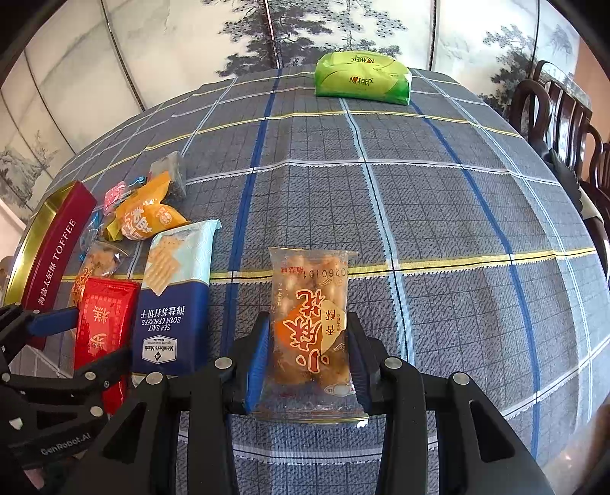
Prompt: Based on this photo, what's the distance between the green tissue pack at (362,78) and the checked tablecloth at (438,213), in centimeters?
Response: 21.9 centimeters.

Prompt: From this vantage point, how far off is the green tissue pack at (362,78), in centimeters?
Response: 23.6 centimeters.

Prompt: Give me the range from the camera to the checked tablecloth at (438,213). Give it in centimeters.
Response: 16.0 centimeters.

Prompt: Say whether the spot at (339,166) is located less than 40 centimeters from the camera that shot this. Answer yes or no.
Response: Yes.

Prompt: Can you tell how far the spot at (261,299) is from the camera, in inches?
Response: 5.5 inches.

